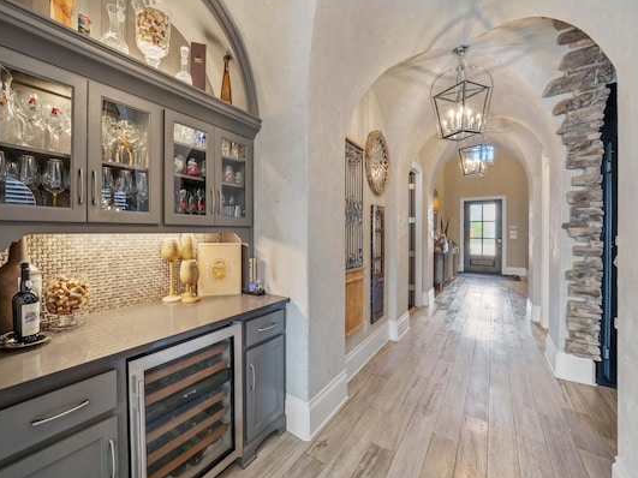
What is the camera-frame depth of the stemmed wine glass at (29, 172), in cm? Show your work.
Edge pixels: (31, 155), (31, 189)
Actual size across the view ≈ 13.1 cm
Size in pixels = 189 - 155 = 34 px
Focal length ≈ 300 px
Depth = focal length × actual size / size in pixels = 300 × 13.1 / 34 = 115.6 cm
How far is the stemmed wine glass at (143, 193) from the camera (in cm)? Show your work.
Edge pixels: (142, 171), (143, 211)
Actual size across the view ≈ 19.9 cm
Size in pixels = √((143 - 142)² + (211 - 171)²) = 40 px
Depth = focal length × actual size / size in pixels = 300 × 19.9 / 40 = 149.2 cm
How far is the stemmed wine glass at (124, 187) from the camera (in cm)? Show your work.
Edge pixels: (124, 169), (122, 210)
Actual size across the view ≈ 19.6 cm
Size in pixels = √((124 - 122)² + (210 - 169)²) = 41 px
Depth = focal length × actual size / size in pixels = 300 × 19.6 / 41 = 143.4 cm
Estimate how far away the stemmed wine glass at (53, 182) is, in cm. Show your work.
Edge pixels: (52, 158), (55, 206)
Actual size across the view ≈ 19.5 cm
Size in pixels = √((55 - 52)² + (206 - 158)²) = 48 px
Depth = focal length × actual size / size in pixels = 300 × 19.5 / 48 = 121.9 cm
